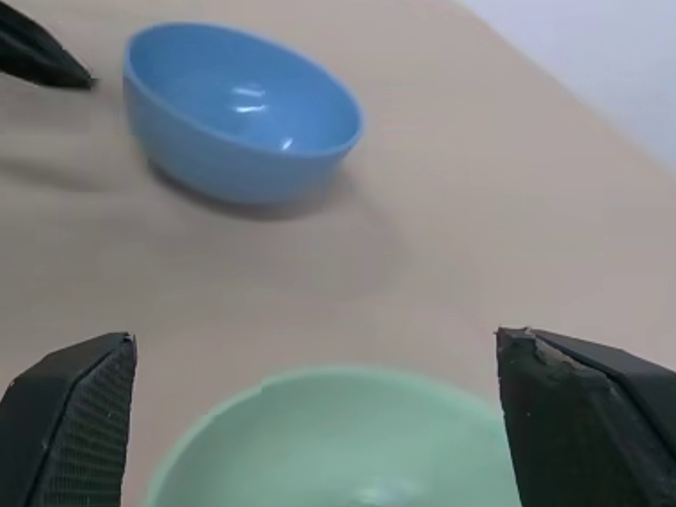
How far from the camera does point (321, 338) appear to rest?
316 mm

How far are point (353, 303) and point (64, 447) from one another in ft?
0.916

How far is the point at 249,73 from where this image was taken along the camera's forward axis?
407 mm

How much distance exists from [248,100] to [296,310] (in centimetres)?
14.5

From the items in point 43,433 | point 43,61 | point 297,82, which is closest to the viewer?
point 43,433

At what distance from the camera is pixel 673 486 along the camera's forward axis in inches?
2.59

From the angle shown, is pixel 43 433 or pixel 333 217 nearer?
pixel 43 433

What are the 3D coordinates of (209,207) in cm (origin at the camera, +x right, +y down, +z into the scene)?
(-6.6, -2.4, 35.4)

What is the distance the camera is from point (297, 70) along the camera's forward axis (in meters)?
0.417

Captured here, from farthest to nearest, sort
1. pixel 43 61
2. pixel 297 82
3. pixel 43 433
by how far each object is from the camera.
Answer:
pixel 297 82, pixel 43 61, pixel 43 433

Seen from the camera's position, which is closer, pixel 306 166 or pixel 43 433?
pixel 43 433

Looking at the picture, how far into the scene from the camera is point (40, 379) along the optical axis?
7.4 centimetres

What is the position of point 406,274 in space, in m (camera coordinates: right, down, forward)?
(0.035, 0.011, 0.379)

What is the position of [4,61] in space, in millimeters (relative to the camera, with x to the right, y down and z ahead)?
(-139, -81, 281)

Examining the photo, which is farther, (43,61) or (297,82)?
(297,82)

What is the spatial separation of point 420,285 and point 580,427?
0.975ft

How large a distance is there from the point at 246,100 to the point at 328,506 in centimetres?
25.8

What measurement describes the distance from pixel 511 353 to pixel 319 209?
292 millimetres

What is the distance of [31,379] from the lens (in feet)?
0.243

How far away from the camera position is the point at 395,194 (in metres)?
0.435

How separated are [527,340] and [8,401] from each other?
66 millimetres

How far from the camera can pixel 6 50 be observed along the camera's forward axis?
0.913 feet

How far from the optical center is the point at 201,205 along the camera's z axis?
0.353 m
